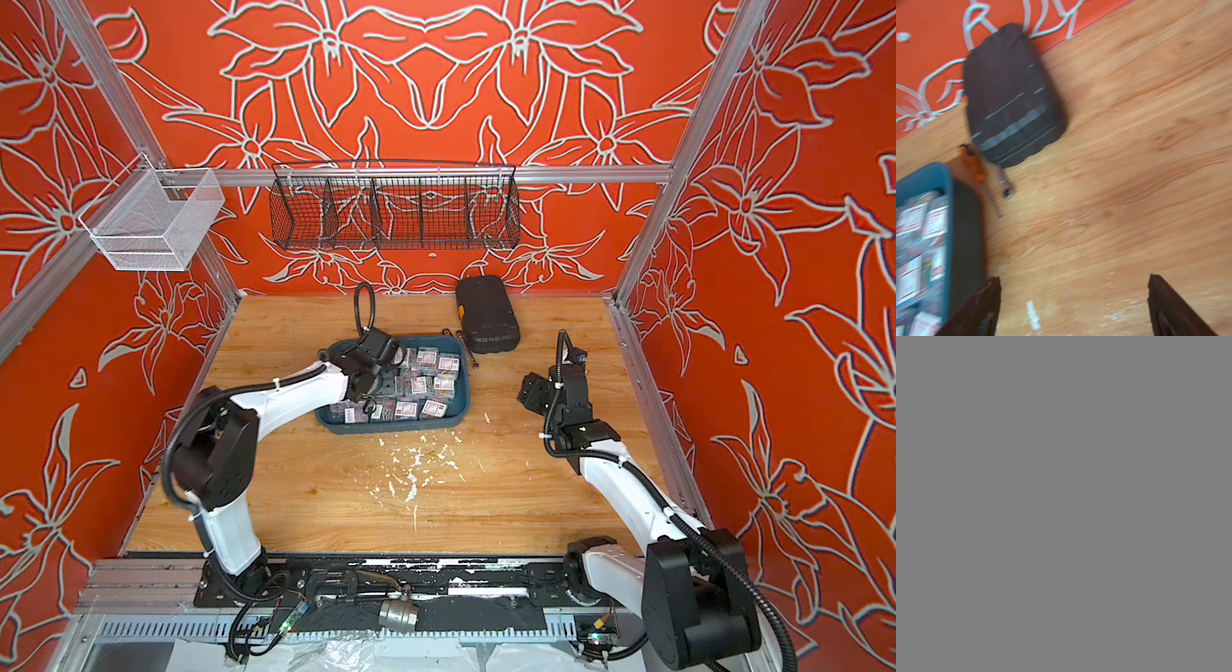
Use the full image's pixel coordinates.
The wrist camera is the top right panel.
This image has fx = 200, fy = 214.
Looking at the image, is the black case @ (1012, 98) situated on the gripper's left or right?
left
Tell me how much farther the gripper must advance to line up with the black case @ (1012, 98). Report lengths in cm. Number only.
22.7
